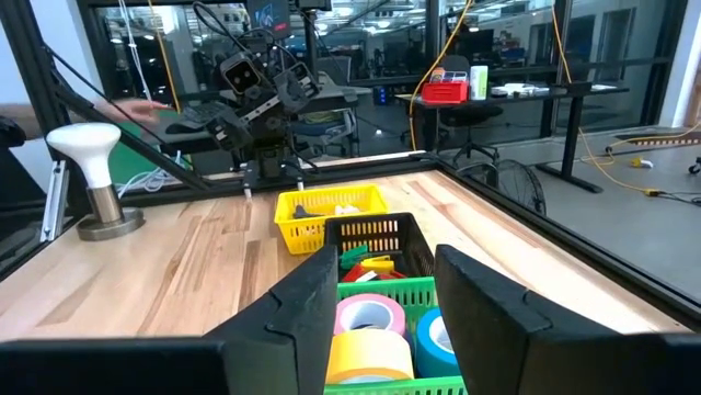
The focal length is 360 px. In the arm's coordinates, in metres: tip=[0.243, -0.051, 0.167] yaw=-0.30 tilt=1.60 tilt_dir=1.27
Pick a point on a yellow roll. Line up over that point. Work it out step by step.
Yellow roll: at (370, 357)
Going straight down, the gripper lands: below the picture
Gap right in the picture: about -0.009 m
Gap up in the picture: about 0.070 m
Picture right, in the arm's axes = (cos(yaw), sin(yaw)) = (cos(-0.30), sin(-0.30)) = (0.955, -0.296)
Picture up, in the arm's axes = (-sin(yaw), cos(yaw)) = (0.296, 0.955)
Move = gap right * picture right + gap up * picture up = -0.009 * (0.955, -0.296) + 0.070 * (0.296, 0.955) = (0.012, 0.070) m
New position = tip + move = (0.243, -0.051) + (0.012, 0.070) = (0.255, 0.019) m
Length of the move = sqrt(0.012^2 + 0.070^2) = 0.071 m
Lined up already (within 0.02 m)? 0.071 >= 0.02, so no
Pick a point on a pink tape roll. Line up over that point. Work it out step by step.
Pink tape roll: at (367, 313)
Going straight down, the gripper lands: below the picture
Gap right in the picture: about -0.010 m
Gap up in the picture: about 0.144 m
Picture right, in the arm's axes = (cos(yaw), sin(yaw)) = (cos(-0.30), sin(-0.30)) = (0.955, -0.296)
Picture up, in the arm's axes = (-sin(yaw), cos(yaw)) = (0.296, 0.955)
Move = gap right * picture right + gap up * picture up = -0.010 * (0.955, -0.296) + 0.144 * (0.296, 0.955) = (0.033, 0.140) m
New position = tip + move = (0.243, -0.051) + (0.033, 0.140) = (0.276, 0.089) m
Length of the move = sqrt(0.033^2 + 0.140^2) = 0.144 m
Lined up already (within 0.02 m)? 0.144 >= 0.02, so no
